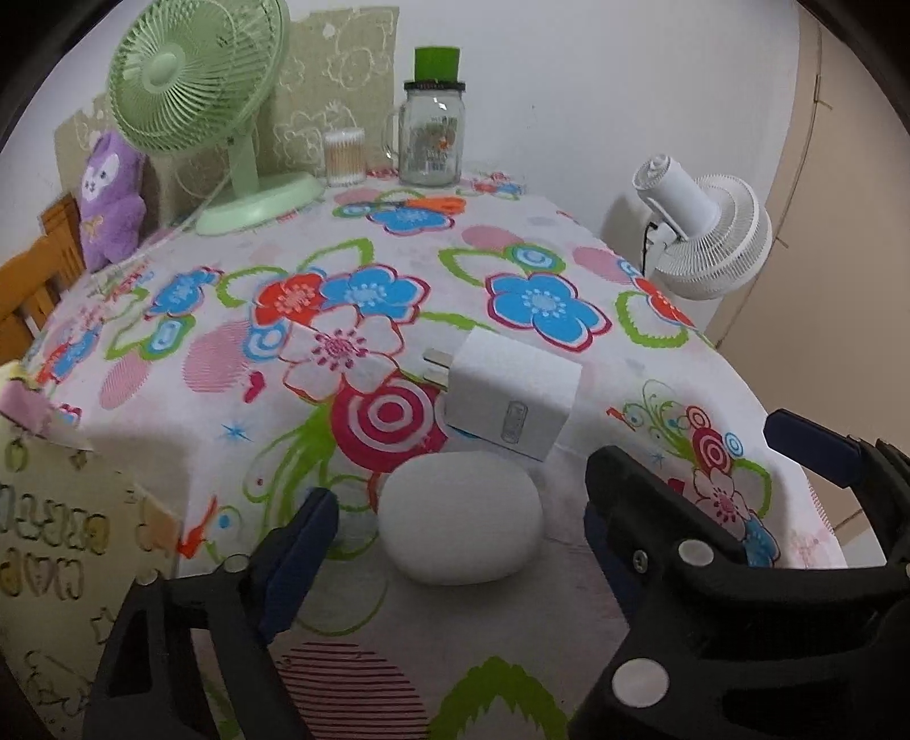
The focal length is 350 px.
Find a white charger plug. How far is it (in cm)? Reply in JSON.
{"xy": [510, 394], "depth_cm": 11.9}
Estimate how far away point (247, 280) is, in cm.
22.1
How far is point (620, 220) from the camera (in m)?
0.633
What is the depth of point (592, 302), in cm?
22.3
